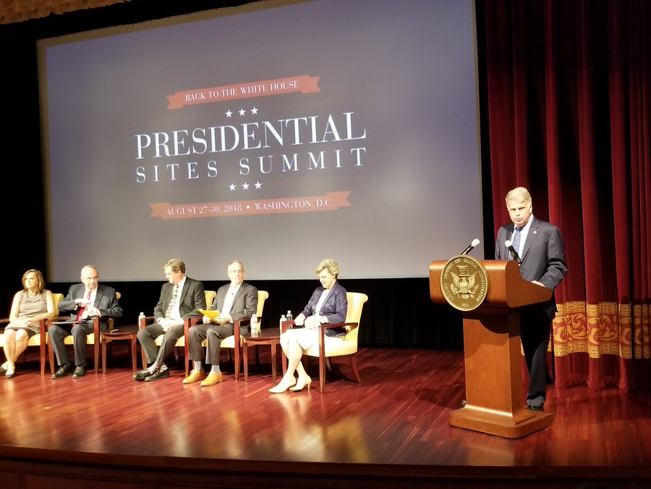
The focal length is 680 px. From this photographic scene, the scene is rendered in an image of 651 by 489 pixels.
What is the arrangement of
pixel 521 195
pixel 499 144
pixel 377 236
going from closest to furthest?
pixel 521 195 < pixel 499 144 < pixel 377 236

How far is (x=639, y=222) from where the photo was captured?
15.8 feet

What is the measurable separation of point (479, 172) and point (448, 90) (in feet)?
2.59

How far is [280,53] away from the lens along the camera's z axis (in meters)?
6.58

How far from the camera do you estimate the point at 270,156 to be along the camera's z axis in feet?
21.7

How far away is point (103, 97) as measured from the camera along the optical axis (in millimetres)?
7268

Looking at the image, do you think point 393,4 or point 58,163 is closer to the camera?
point 393,4

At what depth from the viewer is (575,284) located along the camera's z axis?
503 centimetres

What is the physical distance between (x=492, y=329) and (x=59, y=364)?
4065 millimetres

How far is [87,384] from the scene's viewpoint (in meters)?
5.46

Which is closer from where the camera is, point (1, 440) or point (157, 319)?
point (1, 440)

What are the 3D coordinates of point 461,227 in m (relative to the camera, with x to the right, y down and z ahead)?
(1.21, -0.15, 6.02)

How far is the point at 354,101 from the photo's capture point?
6314 mm

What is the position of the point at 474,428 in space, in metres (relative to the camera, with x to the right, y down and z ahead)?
(0.81, 0.99, 3.66)

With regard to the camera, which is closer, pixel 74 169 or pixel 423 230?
pixel 423 230

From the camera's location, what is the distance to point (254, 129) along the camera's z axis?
263 inches

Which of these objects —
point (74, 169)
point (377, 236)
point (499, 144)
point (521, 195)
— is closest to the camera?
point (521, 195)

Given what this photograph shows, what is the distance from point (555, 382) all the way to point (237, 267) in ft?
8.60

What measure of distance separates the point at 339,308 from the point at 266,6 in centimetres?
327

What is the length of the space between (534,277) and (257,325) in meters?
2.37

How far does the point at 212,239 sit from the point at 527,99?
11.0ft

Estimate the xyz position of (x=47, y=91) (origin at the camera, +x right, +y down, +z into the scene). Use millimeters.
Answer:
(-3114, -1708, 7546)

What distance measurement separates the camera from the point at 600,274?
16.2ft
